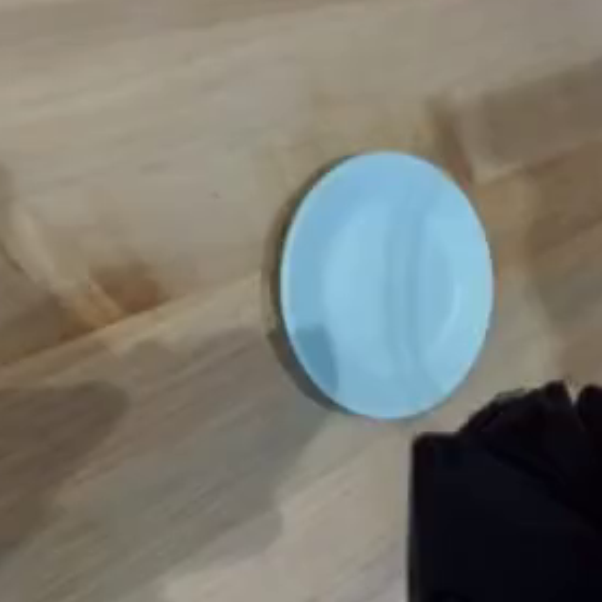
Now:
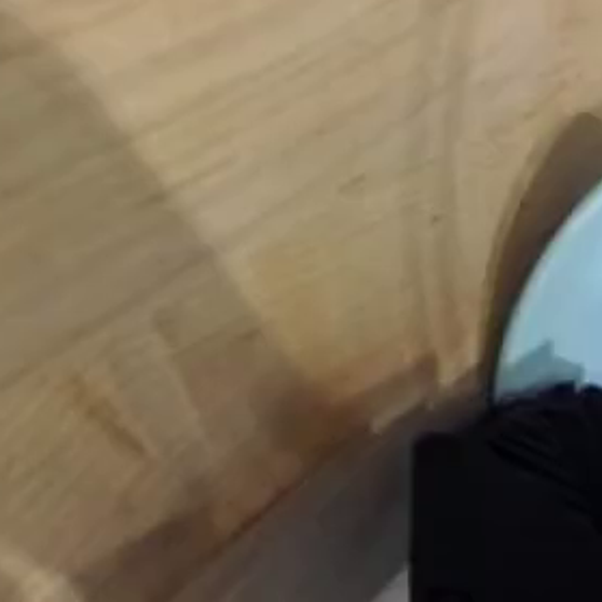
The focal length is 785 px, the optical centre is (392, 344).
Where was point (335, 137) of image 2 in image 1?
[135, 141]
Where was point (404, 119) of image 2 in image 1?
[184, 139]
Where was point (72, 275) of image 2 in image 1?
out of view
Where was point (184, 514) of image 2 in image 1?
[45, 311]
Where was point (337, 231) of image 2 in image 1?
[141, 188]
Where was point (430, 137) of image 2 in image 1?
[206, 150]
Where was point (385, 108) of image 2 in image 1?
[169, 132]
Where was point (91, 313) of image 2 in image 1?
out of view
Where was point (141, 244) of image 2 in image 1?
[21, 173]
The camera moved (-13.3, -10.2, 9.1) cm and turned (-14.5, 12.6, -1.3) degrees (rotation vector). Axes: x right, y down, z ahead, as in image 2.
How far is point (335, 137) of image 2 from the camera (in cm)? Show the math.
Match in image 1: (135, 141)
Lens distortion: small
Corrected for the turn = (135, 141) rotated by (14.5, -12.6, 1.3) degrees = (-112, -140)
Shift in x = -112 - 335 = -447 px
Pixels from centre = -112 - 392 = -504 px
Depth = (focal length * move right - pixels from centre * move ahead) / shift = (785 * (-13.3) - (-504) * 9.1) / (-447) = (-10440.5 - (-4586.4)) / (-447) = -5854.1 / (-447) = 13.1 cm
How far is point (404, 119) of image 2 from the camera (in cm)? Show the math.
Match in image 1: (184, 139)
Lens distortion: small
Corrected for the turn = (184, 139) rotated by (14.5, -12.6, 1.3) degrees = (-46, -135)
Shift in x = -46 - 404 = -450 px
Pixels from centre = -46 - 392 = -438 px
Depth = (focal length * move right - pixels from centre * move ahead) / shift = (785 * (-13.3) - (-438) * 9.1) / (-450) = (-10440.5 - (-3985.8)) / (-450) = -6454.7 / (-450) = 14.3 cm
